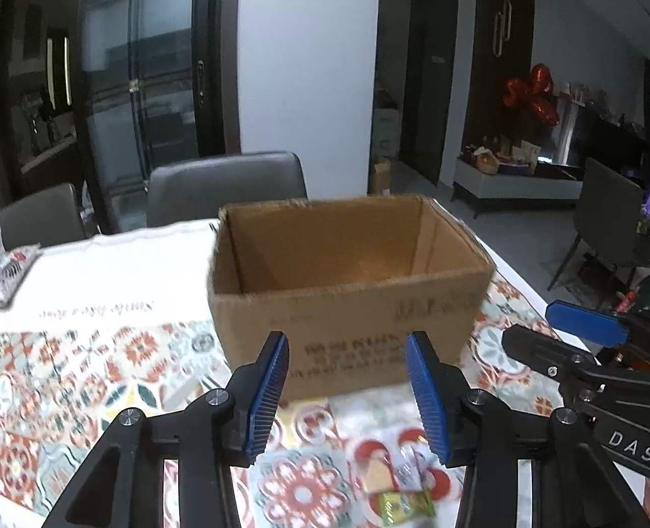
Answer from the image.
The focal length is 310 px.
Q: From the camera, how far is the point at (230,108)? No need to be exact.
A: Approx. 115 centimeters.
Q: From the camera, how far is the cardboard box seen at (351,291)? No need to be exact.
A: Approx. 21 centimeters.
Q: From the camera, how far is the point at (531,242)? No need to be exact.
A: Approx. 195 centimeters.
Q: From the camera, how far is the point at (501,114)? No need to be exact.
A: Approx. 208 centimeters.
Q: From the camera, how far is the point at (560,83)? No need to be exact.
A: Approx. 194 centimeters.
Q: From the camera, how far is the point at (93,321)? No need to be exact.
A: Approx. 37 centimeters.
